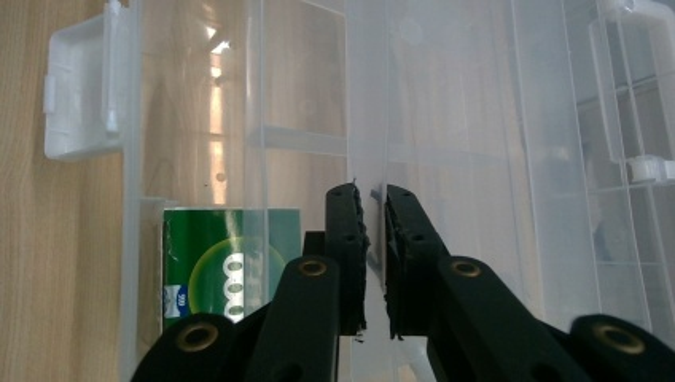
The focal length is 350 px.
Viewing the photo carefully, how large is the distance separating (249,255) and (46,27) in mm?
199

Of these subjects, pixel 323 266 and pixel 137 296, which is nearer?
pixel 323 266

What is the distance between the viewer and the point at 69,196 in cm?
21.4

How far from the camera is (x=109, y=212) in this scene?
0.224 meters

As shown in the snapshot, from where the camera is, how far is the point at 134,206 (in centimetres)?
14.6

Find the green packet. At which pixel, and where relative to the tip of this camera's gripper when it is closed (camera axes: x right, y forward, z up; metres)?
(222, 255), offset (-0.070, 0.070, -0.028)

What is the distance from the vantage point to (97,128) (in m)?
0.163

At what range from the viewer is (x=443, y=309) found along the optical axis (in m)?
0.067

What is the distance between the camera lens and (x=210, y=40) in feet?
0.911

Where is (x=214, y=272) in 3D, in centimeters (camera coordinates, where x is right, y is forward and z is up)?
(-6.4, 18.0, -4.3)

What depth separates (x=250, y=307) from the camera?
0.612 feet

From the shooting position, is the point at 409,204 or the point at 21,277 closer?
the point at 409,204

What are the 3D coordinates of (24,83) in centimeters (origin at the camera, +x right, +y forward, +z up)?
(-19.1, 21.0, 6.5)

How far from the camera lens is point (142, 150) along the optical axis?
237mm

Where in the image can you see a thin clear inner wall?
(366, 96)

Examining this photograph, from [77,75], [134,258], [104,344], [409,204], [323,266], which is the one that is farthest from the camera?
[104,344]

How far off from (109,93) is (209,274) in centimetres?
9.6

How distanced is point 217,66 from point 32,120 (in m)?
0.126

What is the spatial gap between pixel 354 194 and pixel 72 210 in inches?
7.80
